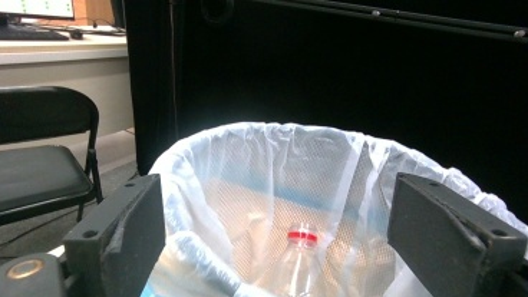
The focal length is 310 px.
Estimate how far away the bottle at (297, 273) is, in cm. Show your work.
Actual span ≈ 5.9 cm
Endpoints: (267, 277), (321, 270)
Apparent span = sqrt((321 - 267)^2 + (277 - 270)^2) = 54 px
Depth = focal length * actual span / apparent span = 310 * 5.9 / 54 = 33.9 cm
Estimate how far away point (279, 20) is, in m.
1.33
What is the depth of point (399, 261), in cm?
29.7
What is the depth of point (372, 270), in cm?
32.0
